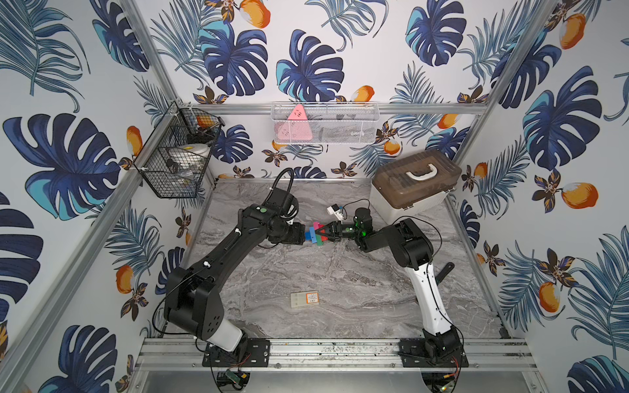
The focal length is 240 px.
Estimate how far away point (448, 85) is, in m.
0.902
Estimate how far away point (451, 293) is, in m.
0.887
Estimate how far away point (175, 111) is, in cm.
91.2
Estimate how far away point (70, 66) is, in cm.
54.8
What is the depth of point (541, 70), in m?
0.741
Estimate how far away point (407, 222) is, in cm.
72.3
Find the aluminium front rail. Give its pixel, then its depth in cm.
(156, 354), 77.8 cm
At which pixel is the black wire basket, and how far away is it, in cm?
(173, 159), 84.3 cm
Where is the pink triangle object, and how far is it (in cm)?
(297, 127), 91.9 cm
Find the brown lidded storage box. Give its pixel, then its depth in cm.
(429, 174), 96.6 cm
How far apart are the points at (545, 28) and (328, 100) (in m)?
0.685
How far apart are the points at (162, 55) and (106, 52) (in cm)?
19.8
